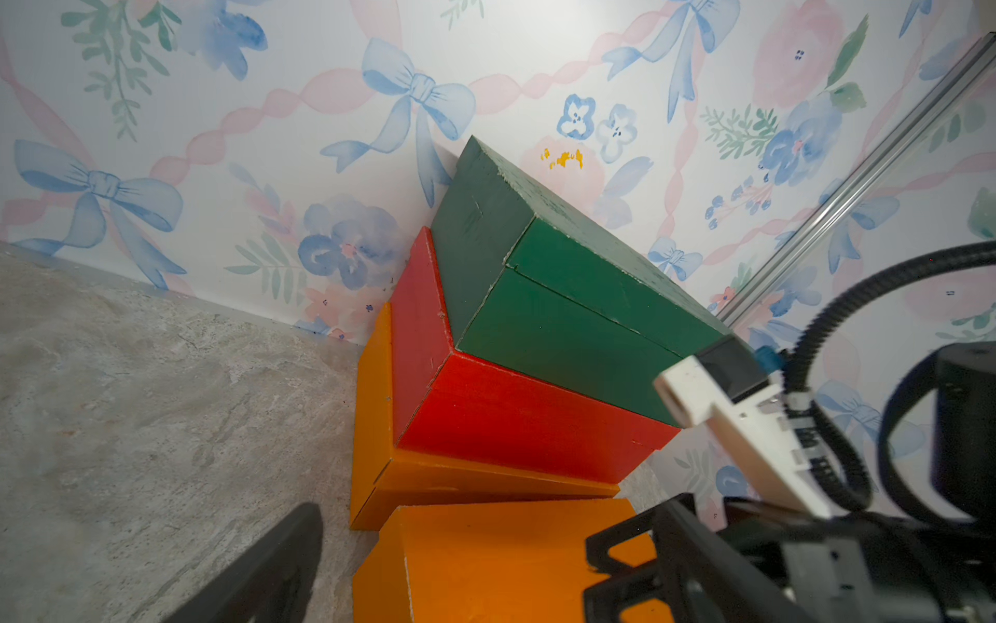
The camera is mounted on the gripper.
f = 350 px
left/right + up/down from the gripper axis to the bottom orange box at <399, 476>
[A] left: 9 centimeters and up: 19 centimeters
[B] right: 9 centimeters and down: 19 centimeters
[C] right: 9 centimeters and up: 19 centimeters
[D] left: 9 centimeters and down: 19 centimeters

[D] left: 9 centimeters and down: 19 centimeters

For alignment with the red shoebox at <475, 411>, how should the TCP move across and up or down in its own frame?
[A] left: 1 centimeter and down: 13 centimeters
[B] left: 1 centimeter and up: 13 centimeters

[A] left: 1 centimeter and down: 13 centimeters

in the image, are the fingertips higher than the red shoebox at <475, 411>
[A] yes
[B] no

[B] no

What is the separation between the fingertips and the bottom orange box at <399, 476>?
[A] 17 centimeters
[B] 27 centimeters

[B] 27 centimeters

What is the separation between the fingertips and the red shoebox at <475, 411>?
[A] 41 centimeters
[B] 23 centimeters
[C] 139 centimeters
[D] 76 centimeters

[B] 23 centimeters

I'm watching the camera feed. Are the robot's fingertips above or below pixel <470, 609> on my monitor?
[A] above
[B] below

[A] above

